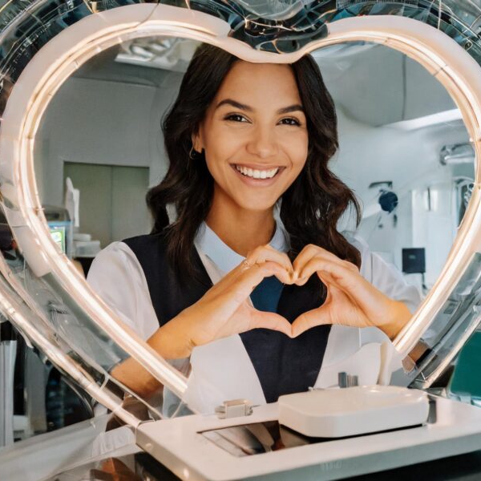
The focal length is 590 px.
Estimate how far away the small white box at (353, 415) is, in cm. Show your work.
Edges: (277, 417), (429, 406)
Actual span ~ 18.5 cm
Span in the image = sqrt((429 - 277)**2 + (417 - 406)**2) = 152 px
Distance = focal length * actual span / span in the image = 590 * 18.5 / 152 = 71.8 cm
